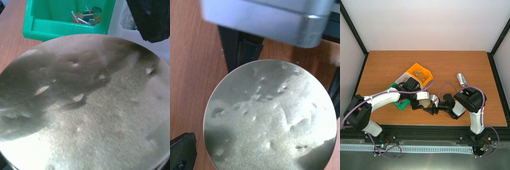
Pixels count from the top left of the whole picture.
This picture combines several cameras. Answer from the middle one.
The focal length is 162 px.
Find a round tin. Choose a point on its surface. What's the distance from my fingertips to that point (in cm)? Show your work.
Where the fingertips would meet: at (270, 143), depth ~ 9.5 cm
Round tin: at (271, 121), depth ~ 10.0 cm
Forward = object depth - fingertip depth = 10.0 - 9.5 = 0.5 cm
Right of the fingertips ~ 0.0 cm
Down from the fingertips ~ -1.2 cm
Straight-line distance = sqrt(forward**2 + right**2 + down**2) = sqrt(0.5**2 + 0.0**2 + (-1.2)**2) = 1.3 cm
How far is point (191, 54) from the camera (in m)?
0.180
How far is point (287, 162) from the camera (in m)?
0.095
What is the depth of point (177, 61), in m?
0.180
